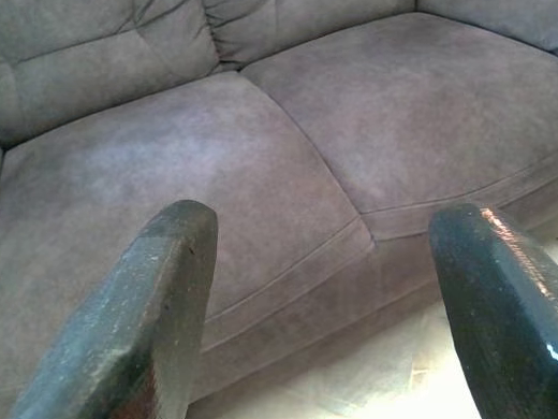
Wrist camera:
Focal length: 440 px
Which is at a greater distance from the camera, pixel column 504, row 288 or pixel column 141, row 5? pixel column 141, row 5
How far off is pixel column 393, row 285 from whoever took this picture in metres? roughly 0.619 meters
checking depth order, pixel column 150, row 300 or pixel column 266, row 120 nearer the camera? pixel column 150, row 300
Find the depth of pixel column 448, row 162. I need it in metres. roughly 0.582 meters
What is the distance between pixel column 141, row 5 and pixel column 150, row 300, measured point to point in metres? roughly 0.850 meters
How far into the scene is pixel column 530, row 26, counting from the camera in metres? roughly 0.748 meters
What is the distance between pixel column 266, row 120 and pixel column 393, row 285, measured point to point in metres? roughly 0.309 meters
